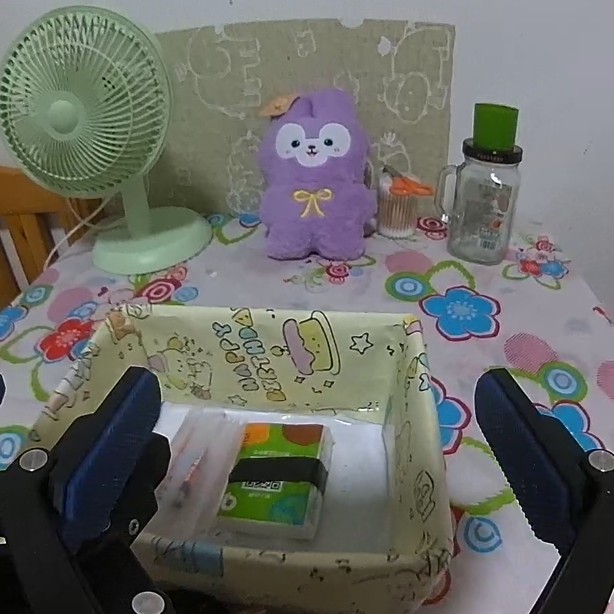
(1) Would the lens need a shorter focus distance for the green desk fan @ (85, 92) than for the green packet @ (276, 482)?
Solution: No
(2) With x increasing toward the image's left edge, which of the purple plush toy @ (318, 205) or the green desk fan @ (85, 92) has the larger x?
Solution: The green desk fan
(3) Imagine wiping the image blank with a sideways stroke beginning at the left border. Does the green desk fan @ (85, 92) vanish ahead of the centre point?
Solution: Yes
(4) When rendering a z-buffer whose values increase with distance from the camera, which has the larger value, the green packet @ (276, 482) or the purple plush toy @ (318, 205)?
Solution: The purple plush toy
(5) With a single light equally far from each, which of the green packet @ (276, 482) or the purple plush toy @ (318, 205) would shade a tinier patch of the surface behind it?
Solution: The green packet
